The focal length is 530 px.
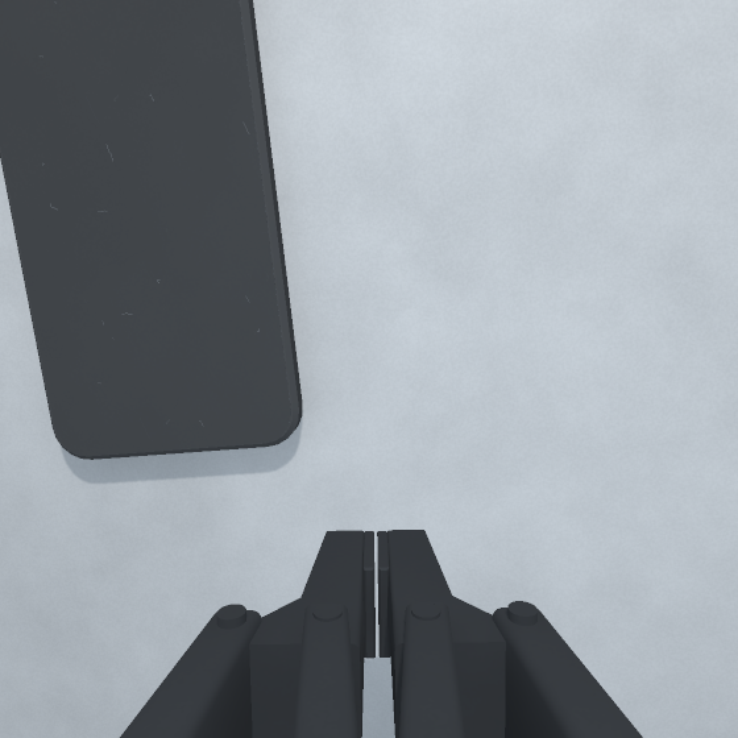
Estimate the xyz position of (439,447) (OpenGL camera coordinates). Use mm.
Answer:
(21, -24, -159)

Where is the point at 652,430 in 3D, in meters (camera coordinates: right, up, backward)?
(0.082, -0.018, -0.152)

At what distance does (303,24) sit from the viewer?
5.68 inches

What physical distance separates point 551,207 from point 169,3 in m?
0.115

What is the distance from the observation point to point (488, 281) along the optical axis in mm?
150

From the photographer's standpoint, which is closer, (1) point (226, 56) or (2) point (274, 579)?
(1) point (226, 56)

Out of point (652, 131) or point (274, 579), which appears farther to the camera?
point (274, 579)

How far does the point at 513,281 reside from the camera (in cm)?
14.9

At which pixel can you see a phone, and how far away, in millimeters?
(148, 224), 149 millimeters

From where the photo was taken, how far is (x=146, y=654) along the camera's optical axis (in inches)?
7.07

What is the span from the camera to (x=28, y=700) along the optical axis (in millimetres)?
187

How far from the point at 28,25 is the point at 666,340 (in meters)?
0.195

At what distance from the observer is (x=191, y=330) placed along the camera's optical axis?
0.152 meters

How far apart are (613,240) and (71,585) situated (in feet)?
0.663

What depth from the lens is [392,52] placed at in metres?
0.143

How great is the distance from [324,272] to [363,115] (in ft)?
0.145

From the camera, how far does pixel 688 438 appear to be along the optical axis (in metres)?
0.151
